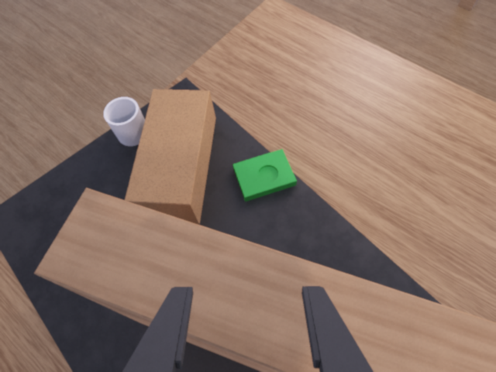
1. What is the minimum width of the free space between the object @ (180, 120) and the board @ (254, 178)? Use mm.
30
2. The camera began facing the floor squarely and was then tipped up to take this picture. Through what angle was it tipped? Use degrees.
28
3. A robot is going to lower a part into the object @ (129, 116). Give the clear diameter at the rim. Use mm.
36
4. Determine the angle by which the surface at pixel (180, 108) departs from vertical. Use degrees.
90
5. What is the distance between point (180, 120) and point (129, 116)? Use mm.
98
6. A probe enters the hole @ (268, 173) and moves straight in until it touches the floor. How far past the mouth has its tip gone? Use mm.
3
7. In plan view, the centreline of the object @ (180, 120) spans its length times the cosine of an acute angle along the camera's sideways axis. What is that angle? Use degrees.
85
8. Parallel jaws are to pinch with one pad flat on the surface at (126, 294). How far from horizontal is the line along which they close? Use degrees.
90
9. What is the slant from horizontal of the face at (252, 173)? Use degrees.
0
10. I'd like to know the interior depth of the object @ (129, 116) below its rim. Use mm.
38
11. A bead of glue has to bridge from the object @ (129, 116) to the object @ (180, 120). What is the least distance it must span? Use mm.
15
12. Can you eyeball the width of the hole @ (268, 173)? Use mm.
23
